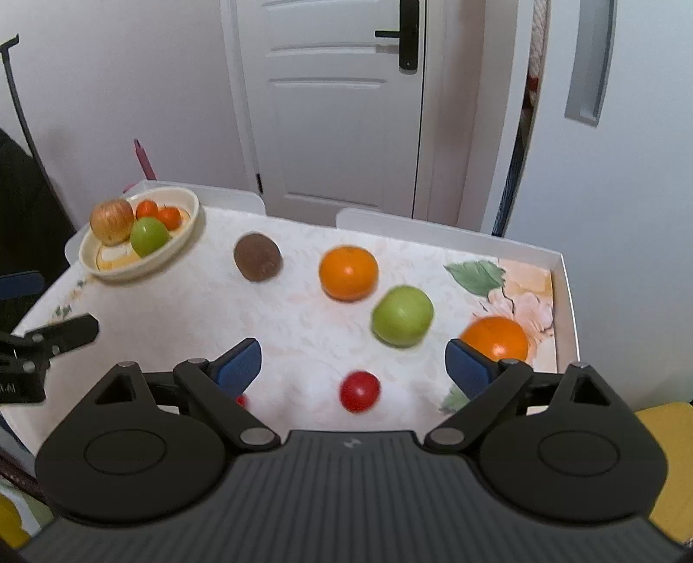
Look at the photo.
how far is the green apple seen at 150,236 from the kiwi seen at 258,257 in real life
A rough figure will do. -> 15 cm.
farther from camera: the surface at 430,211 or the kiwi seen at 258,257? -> The surface at 430,211.
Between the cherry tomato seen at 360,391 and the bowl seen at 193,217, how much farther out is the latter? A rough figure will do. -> 16 cm.
